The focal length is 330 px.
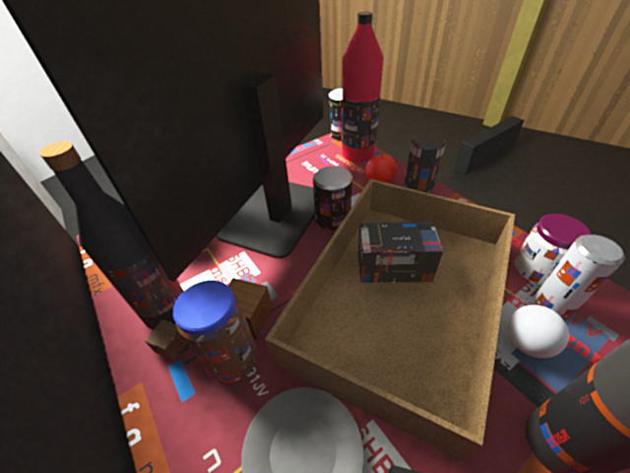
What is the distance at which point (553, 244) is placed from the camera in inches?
19.02

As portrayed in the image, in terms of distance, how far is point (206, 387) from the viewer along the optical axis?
45.1 centimetres

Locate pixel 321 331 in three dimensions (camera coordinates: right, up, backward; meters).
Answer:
(0.010, -0.146, -0.498)

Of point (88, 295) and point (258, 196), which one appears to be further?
point (258, 196)

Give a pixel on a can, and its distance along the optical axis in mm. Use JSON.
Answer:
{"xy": [424, 162], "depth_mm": 653}

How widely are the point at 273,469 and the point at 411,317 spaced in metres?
0.278

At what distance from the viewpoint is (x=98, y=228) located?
14.80 inches

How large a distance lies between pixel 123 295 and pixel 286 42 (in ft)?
1.591

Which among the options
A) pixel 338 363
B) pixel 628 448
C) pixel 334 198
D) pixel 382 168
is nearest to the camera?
pixel 628 448

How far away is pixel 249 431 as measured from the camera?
0.397m

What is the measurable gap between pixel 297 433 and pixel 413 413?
0.484 feet

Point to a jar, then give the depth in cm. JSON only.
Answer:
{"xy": [216, 330], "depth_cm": 36.1}

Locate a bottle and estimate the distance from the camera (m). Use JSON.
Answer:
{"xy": [114, 239], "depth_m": 0.386}

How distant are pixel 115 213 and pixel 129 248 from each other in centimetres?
4.6

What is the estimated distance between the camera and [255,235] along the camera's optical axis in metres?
0.646

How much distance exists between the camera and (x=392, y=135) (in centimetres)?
272.0

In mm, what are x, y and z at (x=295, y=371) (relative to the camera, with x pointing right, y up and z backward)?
(-26, -185, -445)

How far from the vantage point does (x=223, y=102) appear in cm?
45.8

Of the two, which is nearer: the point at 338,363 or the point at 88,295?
the point at 338,363

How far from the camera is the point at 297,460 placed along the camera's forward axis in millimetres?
382
